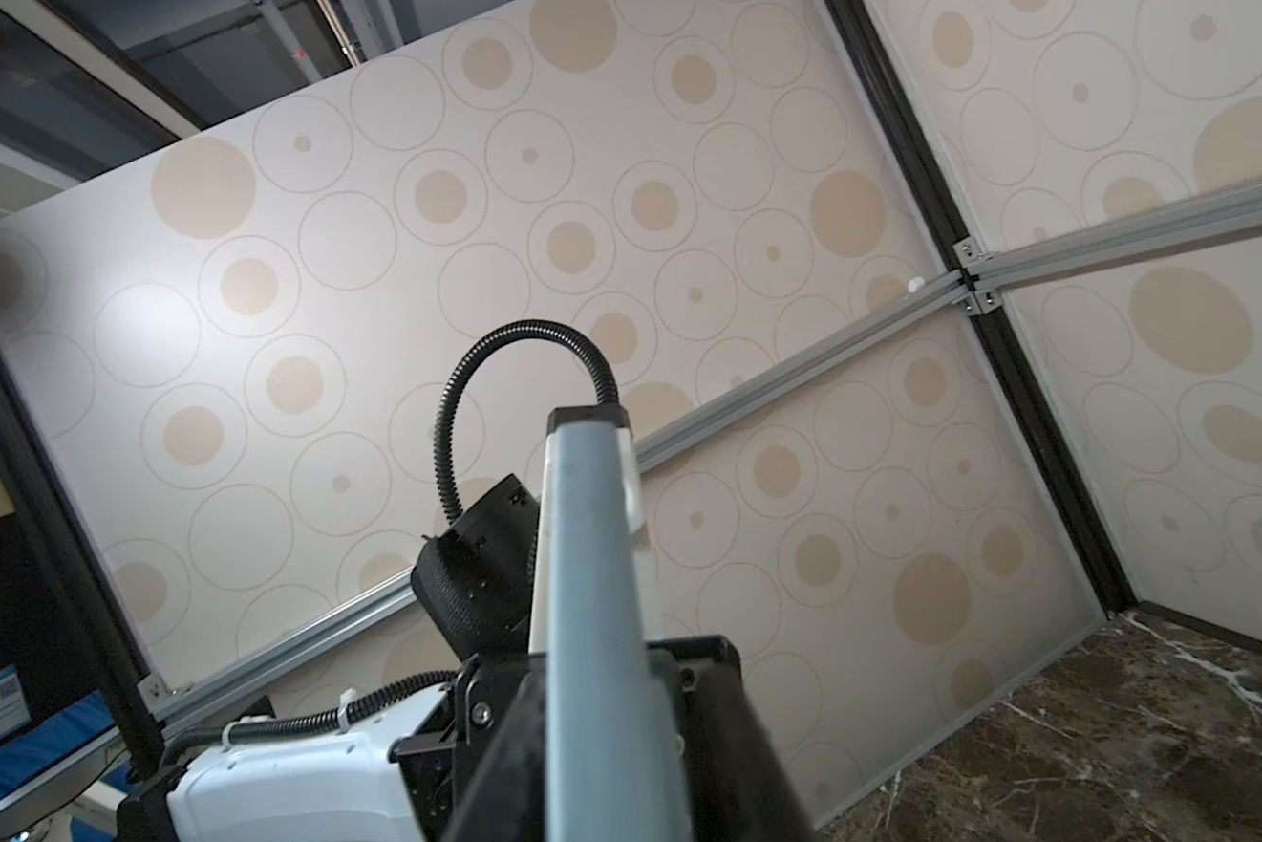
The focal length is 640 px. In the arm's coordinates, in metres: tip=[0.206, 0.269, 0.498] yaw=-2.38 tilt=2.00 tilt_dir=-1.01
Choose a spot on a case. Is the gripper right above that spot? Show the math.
Case: pixel (587, 564)
Where the gripper would land: (625, 703)
Offset right in the image ≈ 0.005 m (measured parallel to the ground, though from here the point appears left of the landing spot)
Offset up in the image ≈ -0.015 m (measured parallel to the ground, though from here the point appears above the landing spot)
Image right, in the arm's axes = (cos(yaw), sin(yaw)) = (cos(-2.38), sin(-2.38)) = (-0.724, -0.690)
Image up, in the arm's axes = (-sin(yaw), cos(yaw)) = (0.690, -0.724)
Move = offset right · image right + offset up · image up = 0.005 · (-0.724, -0.690) + (-0.015) · (0.690, -0.724) = (-0.014, 0.007) m
Goal = tip + move = (0.206, 0.269) + (-0.014, 0.007) = (0.192, 0.276) m
Length of the move = √((-0.014)² + 0.007²) = 0.016 m
Lined up (within 0.02 m)? 0.016 < 0.02, so yes
